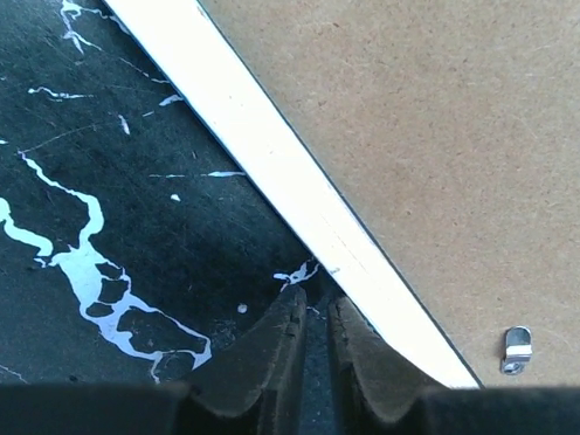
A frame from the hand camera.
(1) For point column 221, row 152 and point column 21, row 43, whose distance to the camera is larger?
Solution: Ranking point column 221, row 152 and point column 21, row 43 by depth, the farther comes out as point column 221, row 152.
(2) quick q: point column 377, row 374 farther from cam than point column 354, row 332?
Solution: no
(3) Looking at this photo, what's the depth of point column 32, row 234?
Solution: The distance between the lens and point column 32, row 234 is 13 cm.
